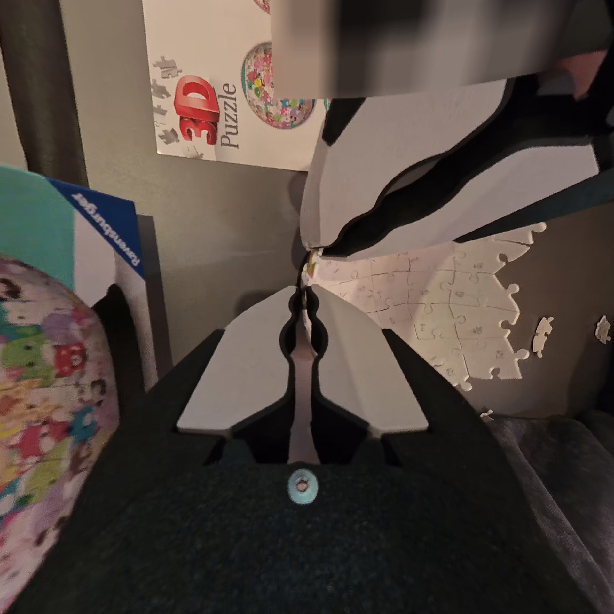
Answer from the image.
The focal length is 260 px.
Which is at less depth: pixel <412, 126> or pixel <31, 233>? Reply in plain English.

Pixel <412, 126> is closest.

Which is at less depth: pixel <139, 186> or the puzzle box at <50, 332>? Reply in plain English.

The puzzle box at <50, 332> is closest.

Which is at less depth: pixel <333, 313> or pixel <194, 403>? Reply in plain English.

Pixel <194, 403> is closest.

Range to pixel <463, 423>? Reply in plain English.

2.5 inches or so.

